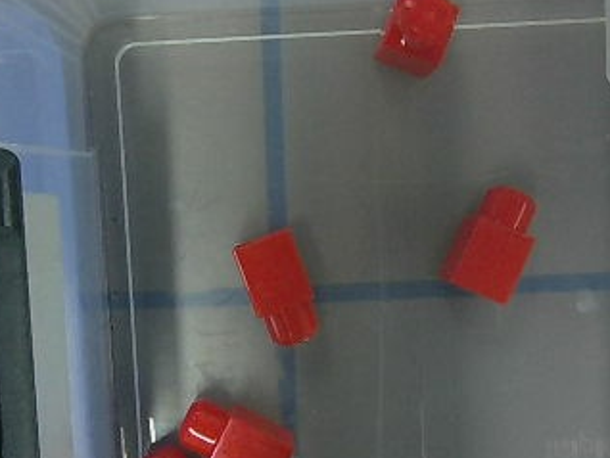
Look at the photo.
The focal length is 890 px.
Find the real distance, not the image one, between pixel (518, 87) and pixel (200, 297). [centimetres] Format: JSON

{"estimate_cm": 20.5}

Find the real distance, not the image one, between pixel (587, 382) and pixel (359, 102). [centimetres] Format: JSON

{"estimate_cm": 19.6}

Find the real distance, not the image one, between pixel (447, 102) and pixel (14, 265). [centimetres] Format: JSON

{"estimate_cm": 26.2}

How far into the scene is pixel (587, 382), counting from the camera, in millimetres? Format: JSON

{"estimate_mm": 491}

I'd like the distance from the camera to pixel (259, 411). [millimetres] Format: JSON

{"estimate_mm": 481}

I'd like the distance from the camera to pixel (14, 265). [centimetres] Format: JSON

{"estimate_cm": 31.1}

